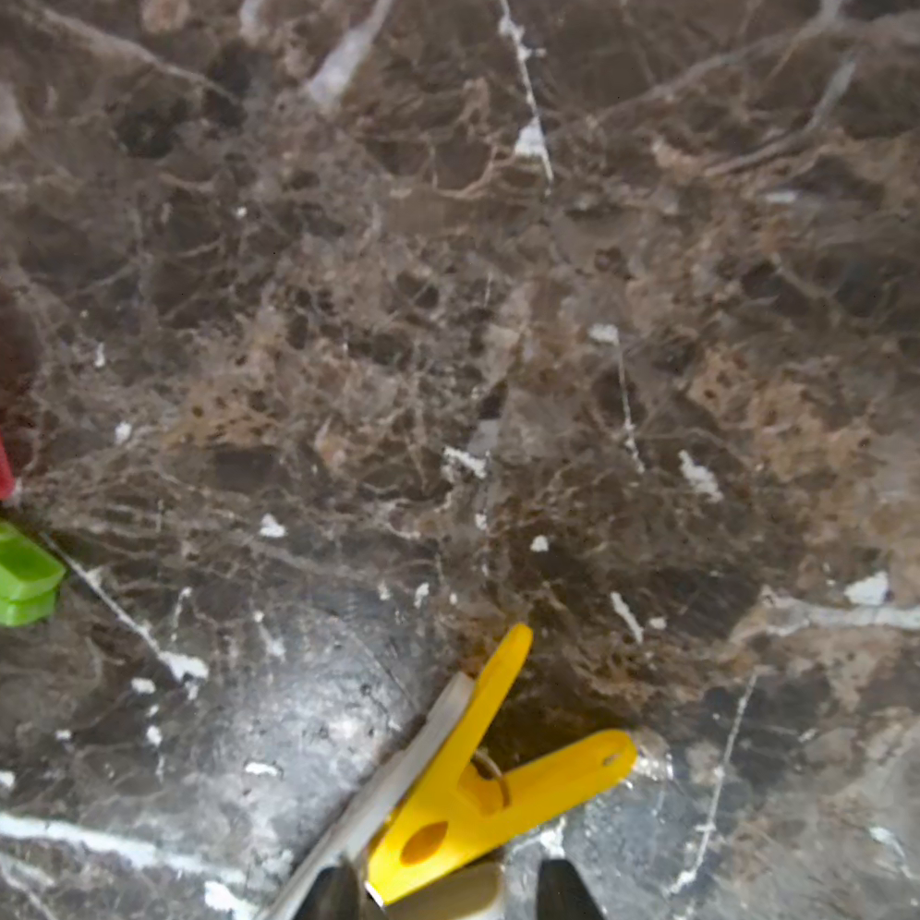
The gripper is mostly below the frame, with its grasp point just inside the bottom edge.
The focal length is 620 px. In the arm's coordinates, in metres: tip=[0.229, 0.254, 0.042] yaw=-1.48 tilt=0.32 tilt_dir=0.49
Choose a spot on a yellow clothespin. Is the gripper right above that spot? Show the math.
Yellow clothespin: pixel (463, 815)
Spot straight below the gripper: (461, 819)
Error right in the picture: about 0.000 m
Error up in the picture: about 0.001 m
Picture right, in the arm's axes = (cos(yaw), sin(yaw)) = (cos(-1.48), sin(-1.48)) = (0.091, -0.996)
Picture up, in the arm's axes = (-sin(yaw), cos(yaw)) = (0.996, 0.091)
Move = error right * picture right + error up * picture up = 0.000 * (0.091, -0.996) + 0.001 * (0.996, 0.091) = (0.001, 0.000) m
New position = tip + move = (0.229, 0.254) + (0.001, 0.000) = (0.230, 0.254) m
Distance to move = sqrt(0.001^2 + 0.000^2) = 0.001 m
Lined up (within 0.02 m)? 0.001 < 0.02, so yes
